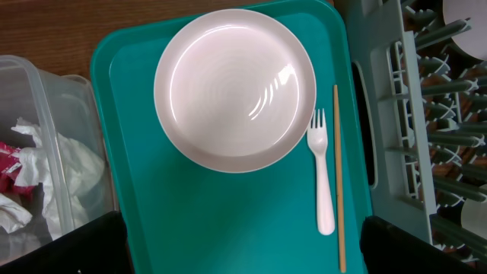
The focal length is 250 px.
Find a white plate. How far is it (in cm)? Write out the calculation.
Location: (236, 83)
Edges: (154, 90), (315, 90)
Span in the image = 315 - 154 = 161 px
Real span ≈ 18.9 cm
Depth = focal length * real span / span in the image = 250 * 18.9 / 161 = 29.3 cm
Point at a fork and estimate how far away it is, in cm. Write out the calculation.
Location: (316, 135)
Edges: (314, 111), (328, 234)
Span in the image = sqrt((328 - 314)^2 + (234 - 111)^2) = 124 px
Real span ≈ 15.8 cm
Depth = focal length * real span / span in the image = 250 * 15.8 / 124 = 31.9 cm
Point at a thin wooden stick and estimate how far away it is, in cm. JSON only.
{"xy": [335, 88], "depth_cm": 30.7}
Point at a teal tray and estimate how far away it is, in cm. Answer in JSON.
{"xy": [215, 221], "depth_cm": 31.9}
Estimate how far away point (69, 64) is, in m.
0.305
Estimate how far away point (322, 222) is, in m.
0.314
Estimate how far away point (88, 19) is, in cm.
30.2
